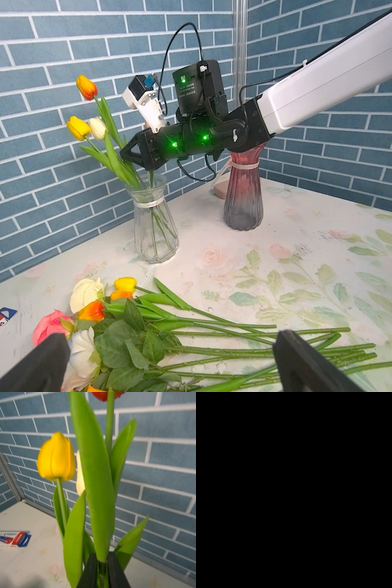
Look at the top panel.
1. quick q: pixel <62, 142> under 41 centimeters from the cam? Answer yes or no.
No
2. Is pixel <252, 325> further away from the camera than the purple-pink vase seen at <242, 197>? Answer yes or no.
No
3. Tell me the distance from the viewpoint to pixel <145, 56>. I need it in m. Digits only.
0.620
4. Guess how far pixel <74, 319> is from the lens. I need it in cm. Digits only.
34.5
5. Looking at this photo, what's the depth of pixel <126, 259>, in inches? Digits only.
20.7
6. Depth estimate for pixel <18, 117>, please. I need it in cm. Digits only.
45.1
